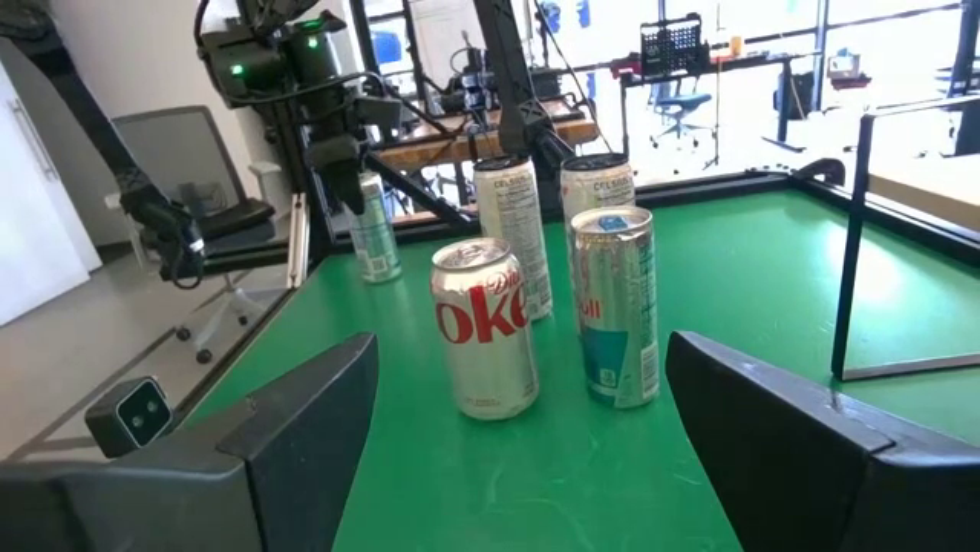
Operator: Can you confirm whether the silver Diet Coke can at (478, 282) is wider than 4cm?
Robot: Yes.
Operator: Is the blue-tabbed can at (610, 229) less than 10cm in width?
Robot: Yes.
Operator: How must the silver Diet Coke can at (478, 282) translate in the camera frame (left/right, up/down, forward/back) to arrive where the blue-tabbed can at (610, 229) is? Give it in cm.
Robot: Right: 8.4cm / up: 3.4cm / back: 1.0cm.
